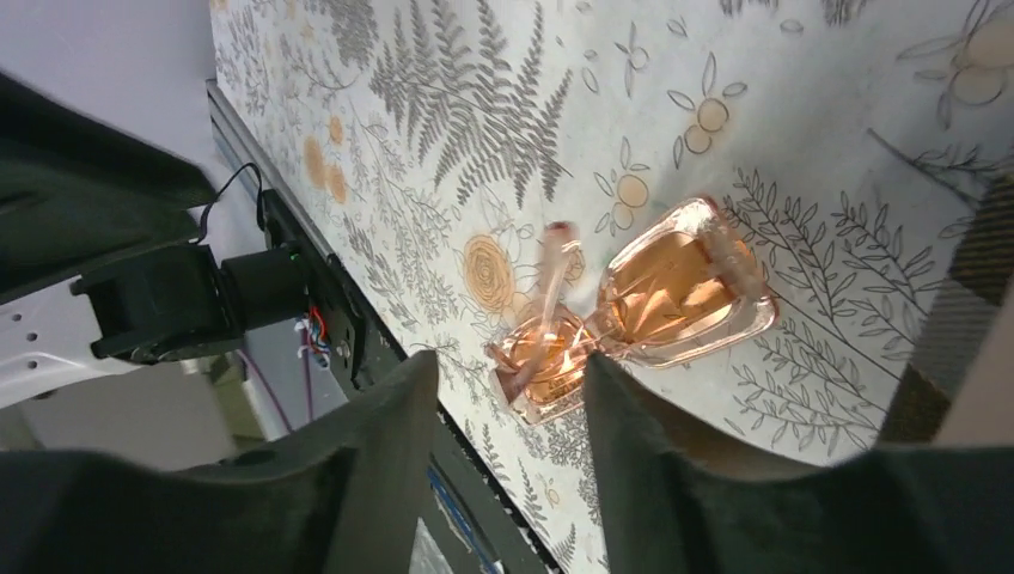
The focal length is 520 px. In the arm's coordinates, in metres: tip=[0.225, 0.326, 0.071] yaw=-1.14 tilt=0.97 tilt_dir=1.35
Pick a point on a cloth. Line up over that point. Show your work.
Cloth: at (466, 120)
Spot straight below the gripper: (619, 313)
Offset right in the picture: about -0.102 m
Offset up in the picture: about 0.061 m
Picture right, in the arm's axes = (cos(yaw), sin(yaw)) = (cos(-1.14), sin(-1.14)) = (0.418, -0.909)
Picture up, in the arm's axes = (-sin(yaw), cos(yaw)) = (0.909, 0.418)
Move = offset right * picture right + offset up * picture up = -0.102 * (0.418, -0.909) + 0.061 * (0.909, 0.418) = (0.013, 0.118) m
Target = tip + move = (0.225, 0.326) + (0.013, 0.118) = (0.238, 0.444) m
Length of the move = sqrt(0.013^2 + 0.118^2) = 0.119 m
Lined up before moving (within 0.02 m)? 0.119 >= 0.02, so no
